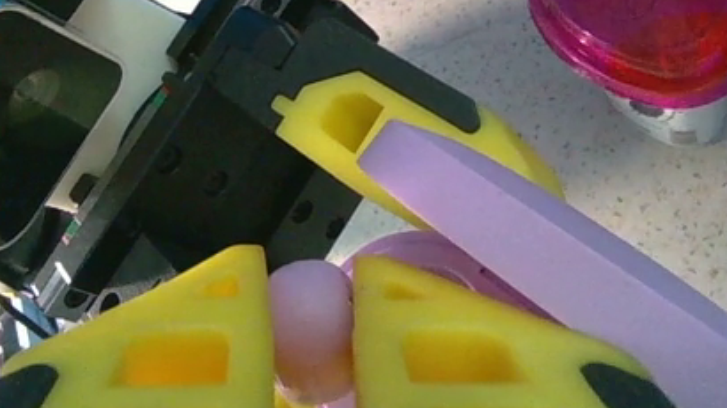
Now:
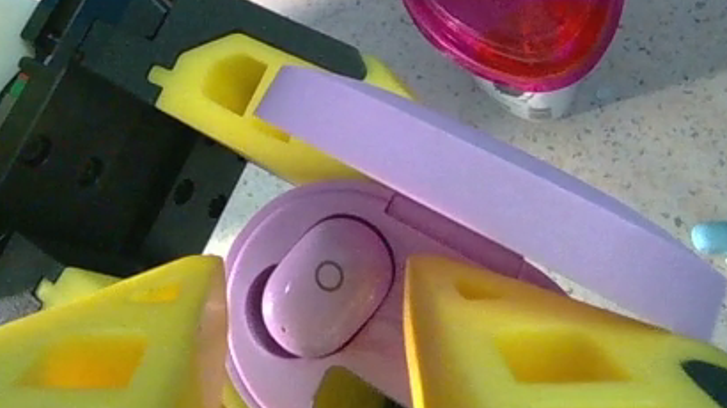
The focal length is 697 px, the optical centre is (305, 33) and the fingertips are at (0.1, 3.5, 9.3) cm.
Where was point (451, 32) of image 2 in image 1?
[582, 47]
